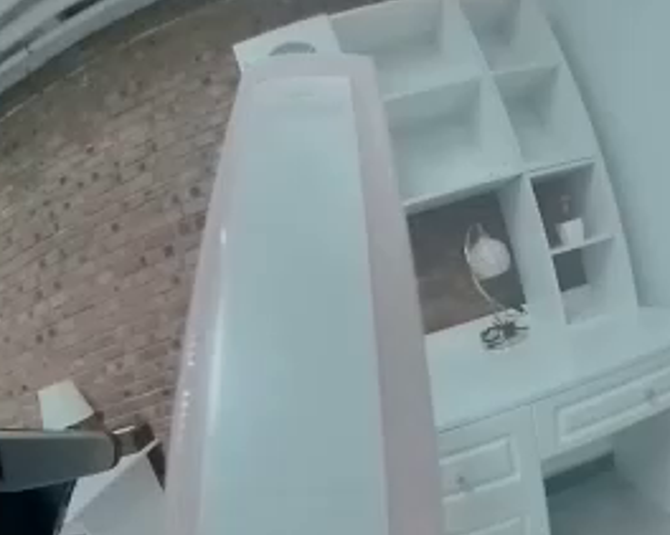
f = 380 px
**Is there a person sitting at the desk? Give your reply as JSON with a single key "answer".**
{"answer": "no"}

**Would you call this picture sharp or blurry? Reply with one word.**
Blurry

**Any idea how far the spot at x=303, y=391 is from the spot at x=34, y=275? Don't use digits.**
One hundred eighty-four centimetres

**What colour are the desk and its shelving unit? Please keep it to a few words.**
White

